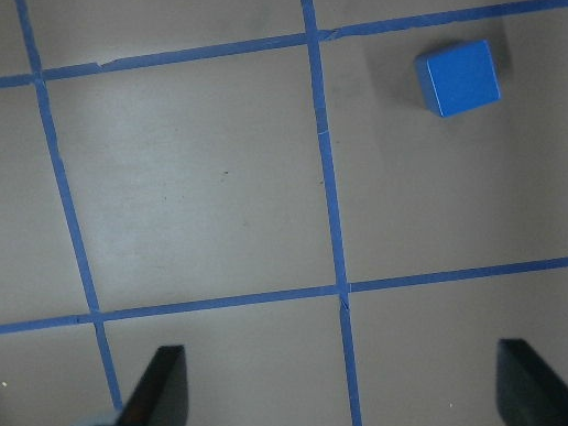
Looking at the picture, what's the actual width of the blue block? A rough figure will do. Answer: roughly 2 inches
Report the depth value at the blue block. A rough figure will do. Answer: I'd estimate 16 inches.
